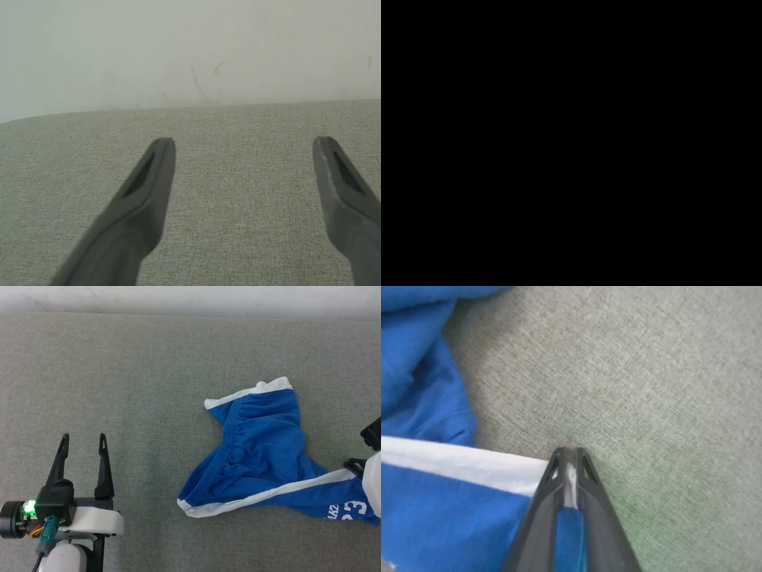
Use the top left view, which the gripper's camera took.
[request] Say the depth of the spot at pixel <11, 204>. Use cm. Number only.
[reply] 34.6
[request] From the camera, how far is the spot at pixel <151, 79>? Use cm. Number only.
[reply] 57.2
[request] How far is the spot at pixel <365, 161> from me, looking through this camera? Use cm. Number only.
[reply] 27.1
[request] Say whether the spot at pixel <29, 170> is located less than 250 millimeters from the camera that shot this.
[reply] no
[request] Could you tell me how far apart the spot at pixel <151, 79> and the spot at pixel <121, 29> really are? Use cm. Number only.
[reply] 9.1
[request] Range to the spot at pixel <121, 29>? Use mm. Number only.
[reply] 518
